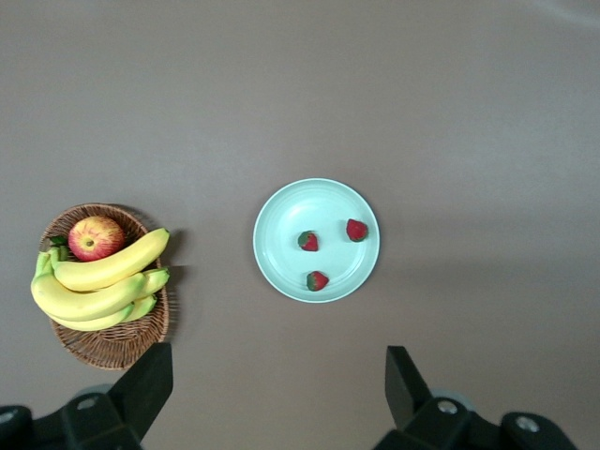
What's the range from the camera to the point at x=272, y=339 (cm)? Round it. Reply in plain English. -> The point at x=272, y=339 appears at a camera distance of 62 cm.
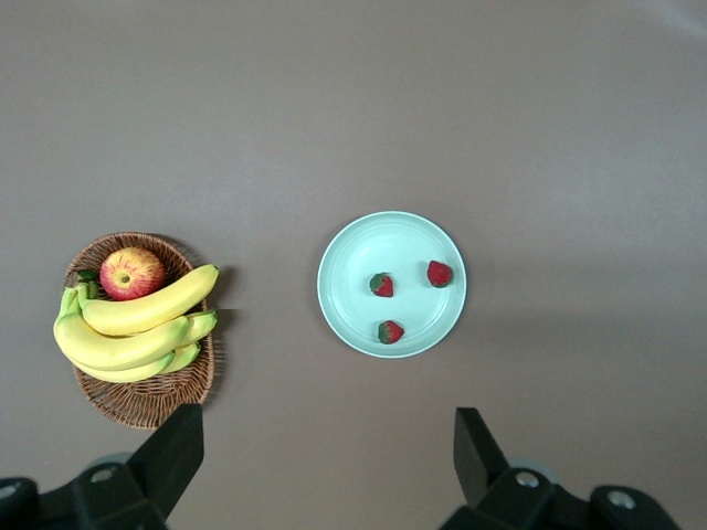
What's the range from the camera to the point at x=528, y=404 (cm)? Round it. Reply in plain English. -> The point at x=528, y=404 appears at a camera distance of 60 cm.
